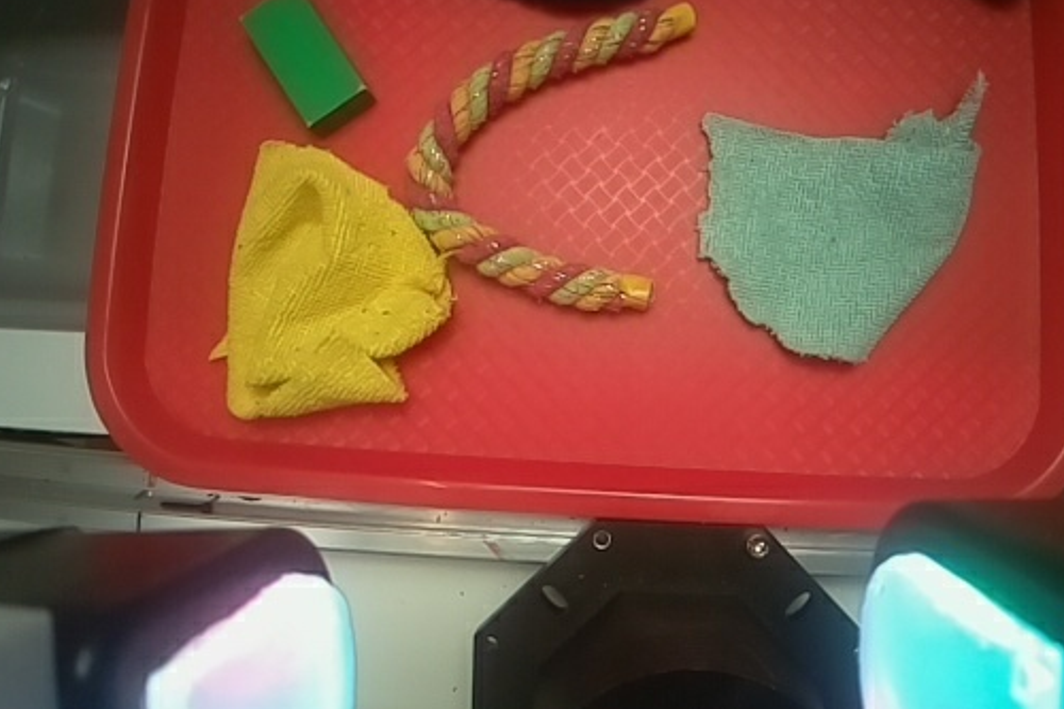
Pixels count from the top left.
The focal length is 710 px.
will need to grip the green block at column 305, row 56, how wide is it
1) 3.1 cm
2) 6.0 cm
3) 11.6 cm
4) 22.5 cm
1
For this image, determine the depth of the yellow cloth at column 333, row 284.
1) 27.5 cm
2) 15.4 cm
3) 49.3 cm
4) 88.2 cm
1
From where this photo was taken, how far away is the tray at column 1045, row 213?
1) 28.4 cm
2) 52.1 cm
1
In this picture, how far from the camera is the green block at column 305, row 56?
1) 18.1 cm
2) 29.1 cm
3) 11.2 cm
2
